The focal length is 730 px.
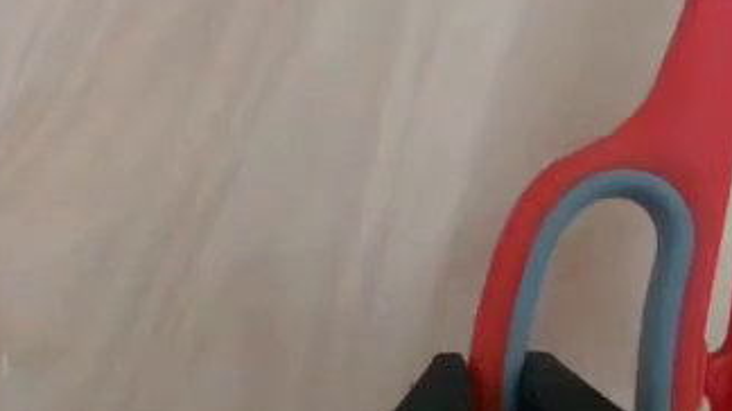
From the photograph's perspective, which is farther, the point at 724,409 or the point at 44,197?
the point at 44,197

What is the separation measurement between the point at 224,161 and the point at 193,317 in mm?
32

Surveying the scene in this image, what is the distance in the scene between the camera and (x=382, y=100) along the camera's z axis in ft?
0.511

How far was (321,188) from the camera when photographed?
151 mm

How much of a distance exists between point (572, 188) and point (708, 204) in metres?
0.019

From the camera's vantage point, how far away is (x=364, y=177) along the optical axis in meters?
0.152

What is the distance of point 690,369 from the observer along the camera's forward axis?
9.8cm

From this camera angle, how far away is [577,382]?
9.1 centimetres

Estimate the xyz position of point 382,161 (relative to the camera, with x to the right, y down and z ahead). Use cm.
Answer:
(0.4, -0.9, 15.3)

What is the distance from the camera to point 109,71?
0.504 ft

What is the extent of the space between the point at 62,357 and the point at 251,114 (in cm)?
6.0

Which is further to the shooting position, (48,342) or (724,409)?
(48,342)

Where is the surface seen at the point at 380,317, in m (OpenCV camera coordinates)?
(0.003, 0.023, 0.147)

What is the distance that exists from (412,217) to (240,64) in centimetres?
4.7

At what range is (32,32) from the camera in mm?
154

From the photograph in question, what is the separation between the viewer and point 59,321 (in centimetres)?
14.3

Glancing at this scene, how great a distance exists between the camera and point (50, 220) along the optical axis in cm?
14.7

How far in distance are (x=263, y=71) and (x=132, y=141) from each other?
3.0cm

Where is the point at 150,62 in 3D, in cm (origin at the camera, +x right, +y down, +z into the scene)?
(-4.4, -2.9, 15.4)

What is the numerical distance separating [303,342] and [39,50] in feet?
0.259
